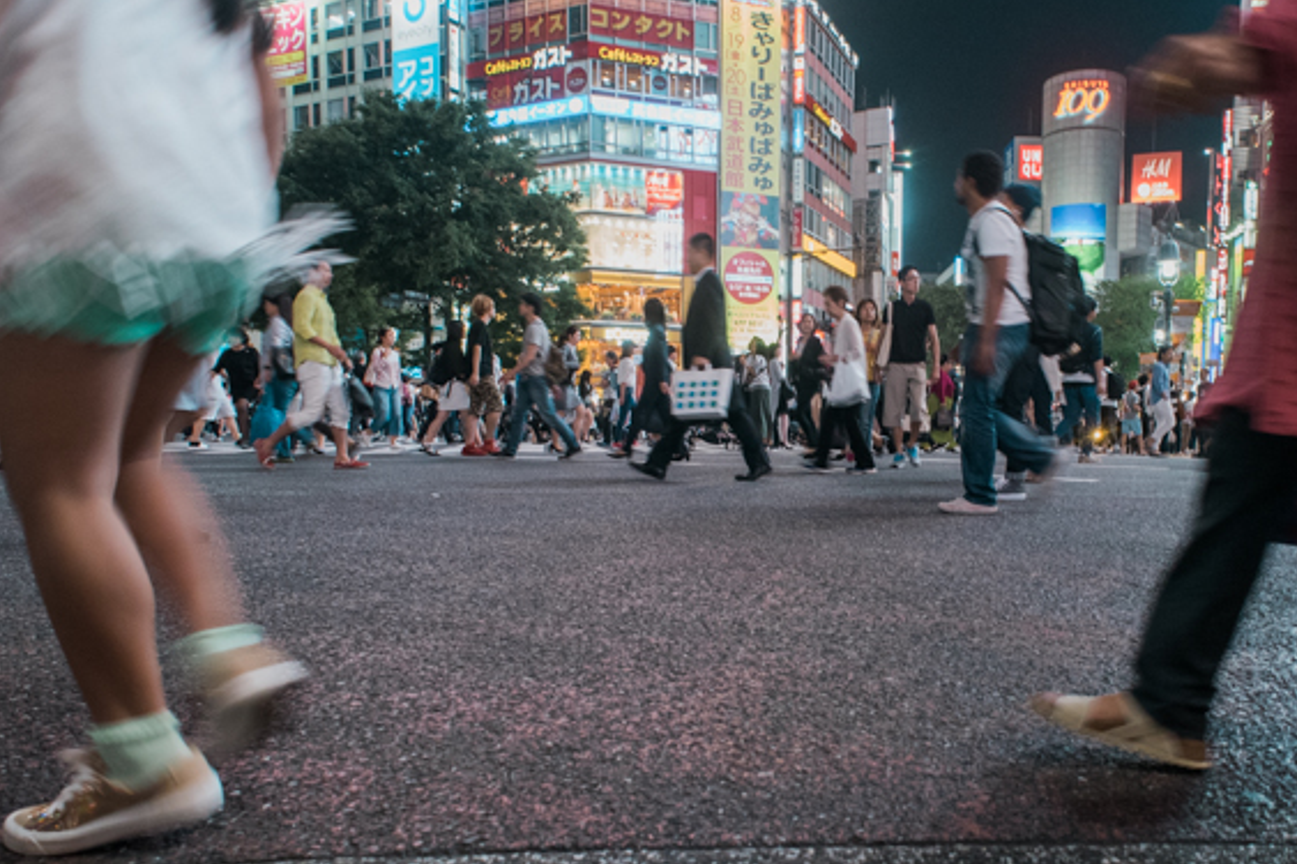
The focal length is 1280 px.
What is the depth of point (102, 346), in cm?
126.8
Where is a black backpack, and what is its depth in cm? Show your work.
Pixel: (1053, 296)
Edges: (1047, 238), (1060, 355)
Apparent span = √((1060 − 1047)² + (355 − 238)²) = 118 px
True span ≈ 42.6 cm
Depth = focal length × true span / apparent span = 1280 × 42.6 / 118 = 462.1 cm
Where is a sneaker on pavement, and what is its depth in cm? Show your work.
Pixel: (114, 807)
Edges: (1, 832), (220, 786)
Apparent span = √((220 − 1)² + (832 − 786)²) = 224 px
True span ≈ 22.9 cm
Depth = focal length × true span / apparent span = 1280 × 22.9 / 224 = 130.9 cm
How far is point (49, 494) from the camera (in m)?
1.275
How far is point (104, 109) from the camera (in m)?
1.221
